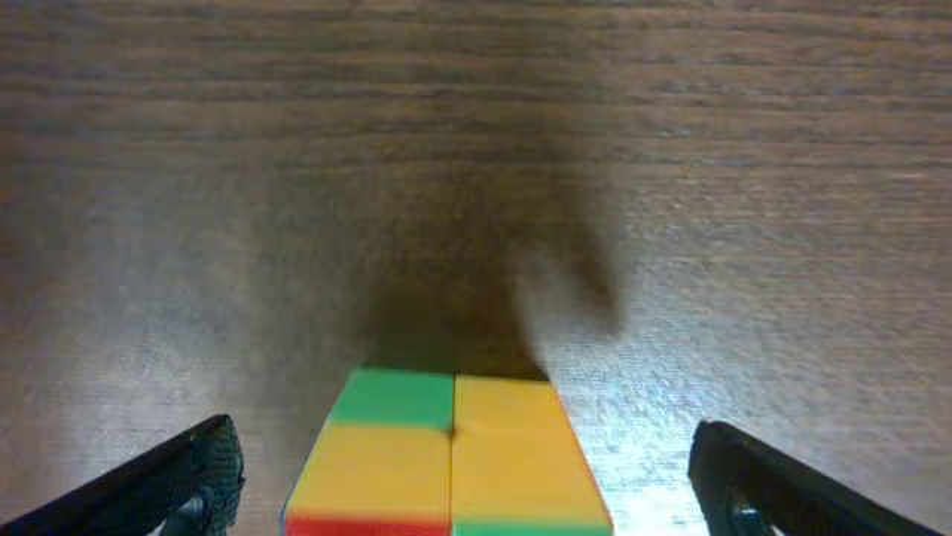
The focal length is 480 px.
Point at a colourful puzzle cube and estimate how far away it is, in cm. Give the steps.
Location: (448, 453)
Edges: (311, 452), (580, 452)
Apparent size = 580 − 311 = 269 px
Physical size ≈ 4.9 cm
Depth = focal length × physical size ÷ apparent size = 480 × 4.9 ÷ 269 = 8.7 cm
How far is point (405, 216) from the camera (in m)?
0.110
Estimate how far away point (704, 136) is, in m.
0.109
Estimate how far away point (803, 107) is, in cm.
10.8
